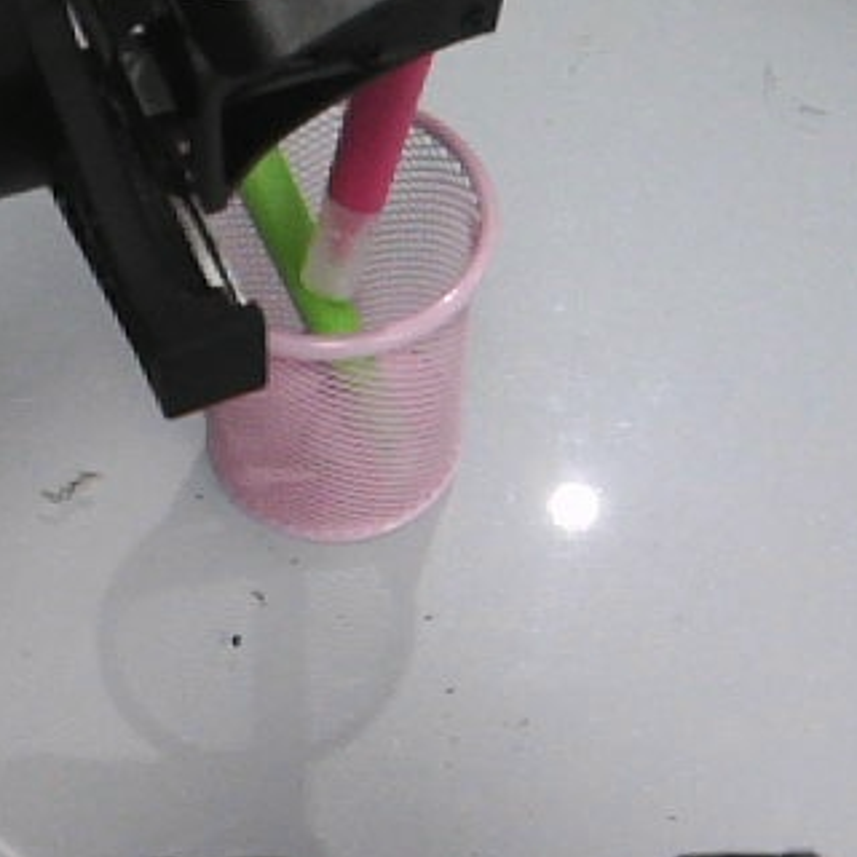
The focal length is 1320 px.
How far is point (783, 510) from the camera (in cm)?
41.9
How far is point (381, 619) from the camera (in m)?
0.393
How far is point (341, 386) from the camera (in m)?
0.331
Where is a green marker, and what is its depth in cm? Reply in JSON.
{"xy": [274, 196], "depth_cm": 32.0}
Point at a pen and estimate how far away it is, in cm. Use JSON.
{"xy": [381, 111], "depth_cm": 27.3}
